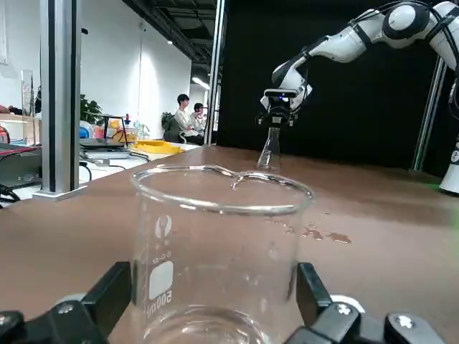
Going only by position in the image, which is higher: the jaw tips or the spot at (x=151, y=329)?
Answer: the jaw tips
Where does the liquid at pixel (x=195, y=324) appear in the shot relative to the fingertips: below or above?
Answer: below
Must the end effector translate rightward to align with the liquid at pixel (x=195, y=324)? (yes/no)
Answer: no
